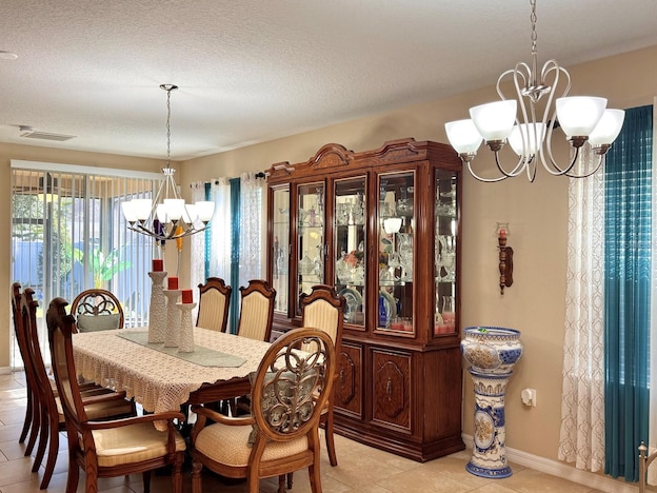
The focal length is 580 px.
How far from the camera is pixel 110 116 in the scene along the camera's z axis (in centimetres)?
513

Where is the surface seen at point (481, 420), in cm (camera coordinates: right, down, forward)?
(99, 112, 377)

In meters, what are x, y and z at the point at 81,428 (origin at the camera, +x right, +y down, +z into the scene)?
(-1.15, 0.85, 2.73)

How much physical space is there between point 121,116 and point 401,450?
11.9ft

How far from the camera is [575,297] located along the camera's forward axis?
354 cm

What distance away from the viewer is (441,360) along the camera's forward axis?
412 centimetres

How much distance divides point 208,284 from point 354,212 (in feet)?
4.68

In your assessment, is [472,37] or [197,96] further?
[197,96]

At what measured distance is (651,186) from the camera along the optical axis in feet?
10.5

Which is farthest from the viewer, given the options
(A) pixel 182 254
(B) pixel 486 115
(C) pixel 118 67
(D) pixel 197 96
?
(A) pixel 182 254

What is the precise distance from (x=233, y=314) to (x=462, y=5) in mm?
4625

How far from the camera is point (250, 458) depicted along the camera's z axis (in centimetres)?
271

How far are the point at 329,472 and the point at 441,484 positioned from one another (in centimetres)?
71

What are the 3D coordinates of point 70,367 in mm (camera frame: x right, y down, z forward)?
(-1199, 559, 2709)

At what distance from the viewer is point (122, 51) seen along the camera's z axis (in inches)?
133

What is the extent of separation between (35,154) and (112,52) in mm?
3958

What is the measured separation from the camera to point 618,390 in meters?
3.33

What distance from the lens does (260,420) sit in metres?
2.63

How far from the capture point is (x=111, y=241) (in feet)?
23.6

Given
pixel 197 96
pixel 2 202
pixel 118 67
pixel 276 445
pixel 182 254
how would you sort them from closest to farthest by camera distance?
pixel 276 445 → pixel 118 67 → pixel 197 96 → pixel 2 202 → pixel 182 254

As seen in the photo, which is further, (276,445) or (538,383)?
(538,383)

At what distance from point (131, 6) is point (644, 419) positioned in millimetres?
3423

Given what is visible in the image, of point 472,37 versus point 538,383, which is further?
point 538,383
